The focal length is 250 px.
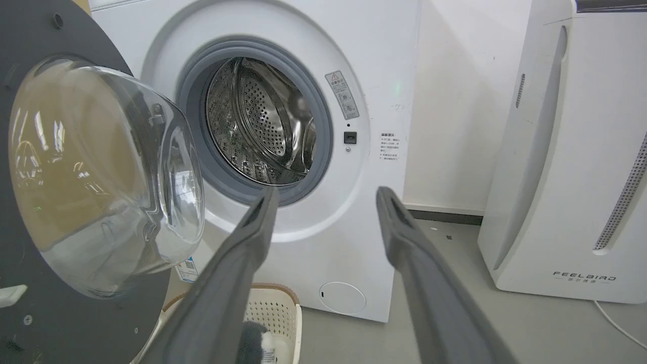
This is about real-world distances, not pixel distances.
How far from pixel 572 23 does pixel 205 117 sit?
0.74 metres

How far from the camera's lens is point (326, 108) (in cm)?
43.2

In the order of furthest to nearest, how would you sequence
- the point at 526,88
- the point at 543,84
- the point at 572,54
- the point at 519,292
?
1. the point at 519,292
2. the point at 526,88
3. the point at 543,84
4. the point at 572,54

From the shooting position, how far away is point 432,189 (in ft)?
3.11

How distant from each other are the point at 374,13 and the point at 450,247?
799 millimetres

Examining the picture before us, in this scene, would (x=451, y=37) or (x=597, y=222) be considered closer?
(x=597, y=222)

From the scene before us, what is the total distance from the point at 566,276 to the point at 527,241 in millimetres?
158

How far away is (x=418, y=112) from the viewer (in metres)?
0.84

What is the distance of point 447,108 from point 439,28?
24.3 cm

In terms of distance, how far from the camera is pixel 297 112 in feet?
2.72

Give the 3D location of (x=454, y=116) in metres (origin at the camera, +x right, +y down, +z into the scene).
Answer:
(0.438, -0.213, 0.823)

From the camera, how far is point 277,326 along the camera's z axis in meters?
0.57

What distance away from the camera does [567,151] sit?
1.567 feet

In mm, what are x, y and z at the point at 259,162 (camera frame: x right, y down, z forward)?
(-220, -63, 862)

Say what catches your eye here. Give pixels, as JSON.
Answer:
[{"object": "door", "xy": [30, 313]}]

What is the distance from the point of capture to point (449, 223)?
0.99 meters

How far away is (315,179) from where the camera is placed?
49.2cm

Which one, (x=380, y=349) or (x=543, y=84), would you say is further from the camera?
(x=380, y=349)
